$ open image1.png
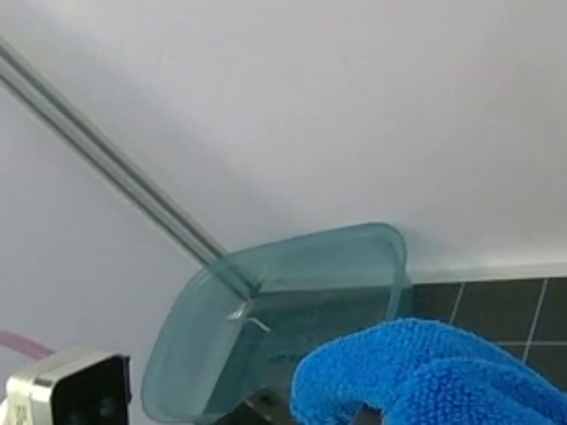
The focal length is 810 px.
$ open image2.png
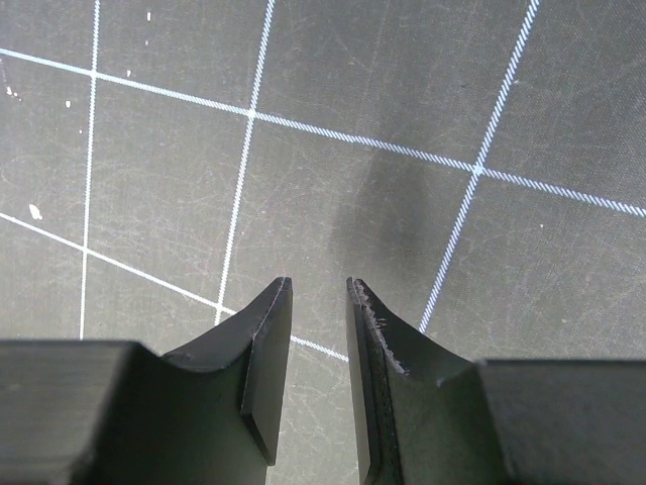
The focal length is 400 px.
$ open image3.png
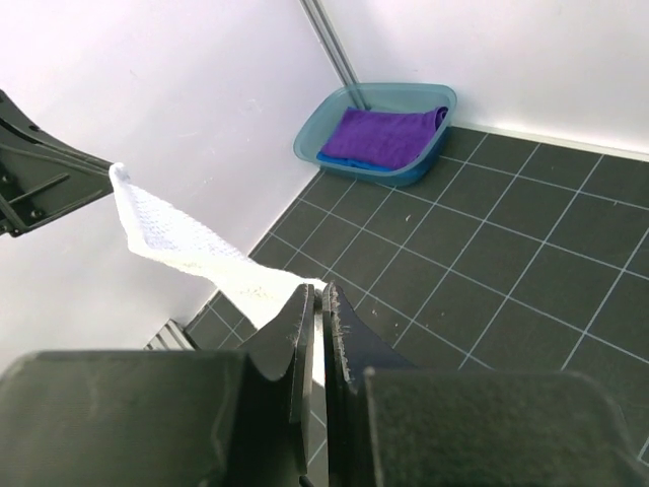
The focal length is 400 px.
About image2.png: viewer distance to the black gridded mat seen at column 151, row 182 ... 22.4 cm.
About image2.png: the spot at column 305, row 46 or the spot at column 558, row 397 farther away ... The spot at column 305, row 46.
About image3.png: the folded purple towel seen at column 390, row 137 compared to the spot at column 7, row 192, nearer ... The spot at column 7, row 192.
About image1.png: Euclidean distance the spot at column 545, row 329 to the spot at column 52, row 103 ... 60.4 cm.
